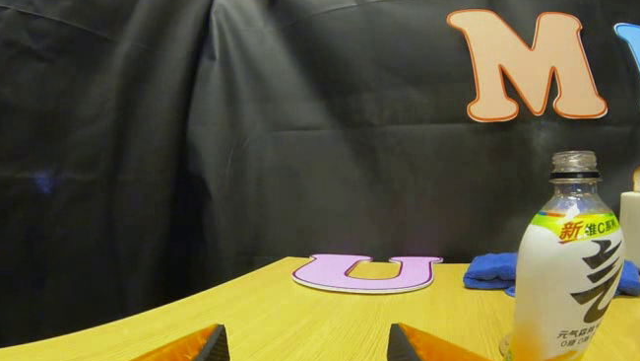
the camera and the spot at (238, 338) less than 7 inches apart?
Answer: no
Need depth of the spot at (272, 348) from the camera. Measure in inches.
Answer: about 12.2 inches
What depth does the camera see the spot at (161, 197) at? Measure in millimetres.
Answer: about 773 millimetres
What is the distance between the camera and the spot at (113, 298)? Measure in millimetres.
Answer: about 600 millimetres
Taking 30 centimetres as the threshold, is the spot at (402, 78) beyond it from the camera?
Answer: yes
